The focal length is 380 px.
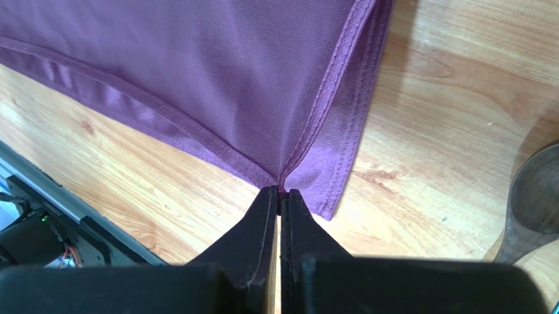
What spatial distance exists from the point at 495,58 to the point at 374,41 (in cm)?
4.6

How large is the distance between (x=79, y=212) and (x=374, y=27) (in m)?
0.419

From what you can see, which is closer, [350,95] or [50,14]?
[350,95]

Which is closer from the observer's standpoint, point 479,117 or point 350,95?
point 479,117

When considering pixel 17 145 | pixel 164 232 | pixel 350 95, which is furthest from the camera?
pixel 17 145

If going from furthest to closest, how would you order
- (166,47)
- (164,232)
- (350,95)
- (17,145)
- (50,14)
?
(17,145) > (164,232) > (50,14) > (166,47) > (350,95)

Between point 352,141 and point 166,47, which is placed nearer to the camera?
point 352,141

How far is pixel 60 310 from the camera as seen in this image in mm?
32

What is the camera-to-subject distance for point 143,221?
358 mm

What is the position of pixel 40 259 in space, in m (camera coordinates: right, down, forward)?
(-0.281, 0.120, 0.443)

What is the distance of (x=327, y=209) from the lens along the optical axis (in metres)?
0.218

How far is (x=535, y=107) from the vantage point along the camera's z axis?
0.139 m

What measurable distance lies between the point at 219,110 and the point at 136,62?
7.2 centimetres

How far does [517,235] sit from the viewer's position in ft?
0.507

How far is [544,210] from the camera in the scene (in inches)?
5.56

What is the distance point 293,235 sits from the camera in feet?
0.309

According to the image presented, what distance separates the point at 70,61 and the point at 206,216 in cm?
15.4

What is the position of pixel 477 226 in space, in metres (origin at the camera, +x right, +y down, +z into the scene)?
(0.091, 0.032, 0.173)

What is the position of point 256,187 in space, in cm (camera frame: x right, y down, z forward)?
(-1.5, 1.9, 24.1)

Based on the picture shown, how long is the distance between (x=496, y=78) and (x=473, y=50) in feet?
0.045

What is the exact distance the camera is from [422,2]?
5.64 inches

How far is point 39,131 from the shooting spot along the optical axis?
397 millimetres

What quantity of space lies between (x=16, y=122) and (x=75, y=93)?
0.178 meters
